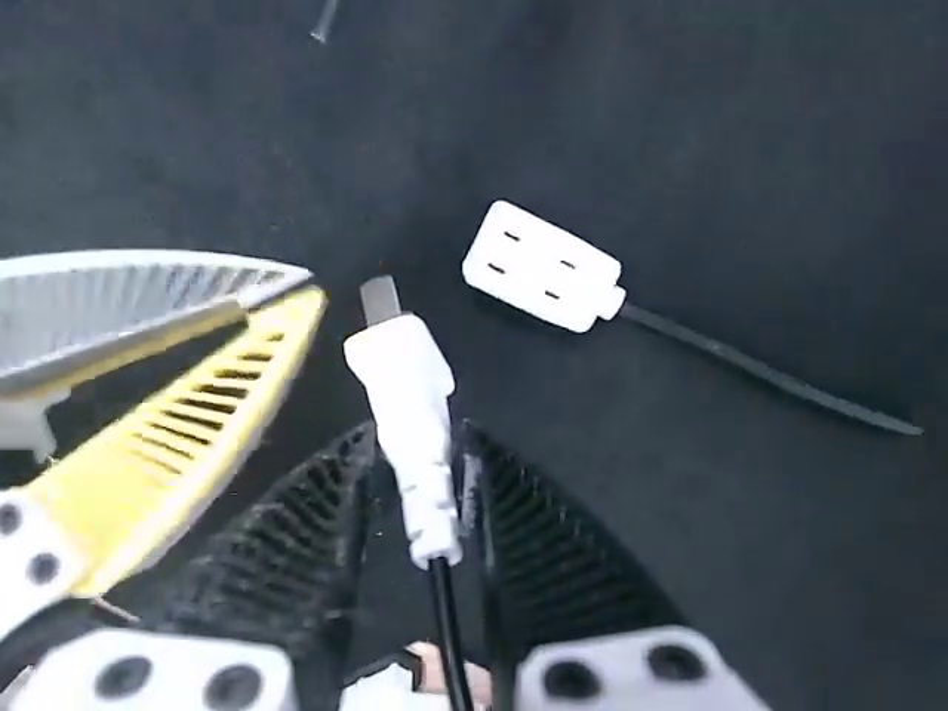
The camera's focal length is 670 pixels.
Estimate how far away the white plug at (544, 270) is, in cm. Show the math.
True size ≈ 5.4 cm
Edge pixels: (475, 237), (619, 307)
Size in pixels = √((619 − 475)² + (307 − 237)²) = 160 px
Depth = focal length × true size / size in pixels = 670 × 5.4 / 160 = 22.6 cm
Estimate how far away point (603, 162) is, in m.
0.232
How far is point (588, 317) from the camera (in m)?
0.229
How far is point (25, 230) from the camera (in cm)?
24.4
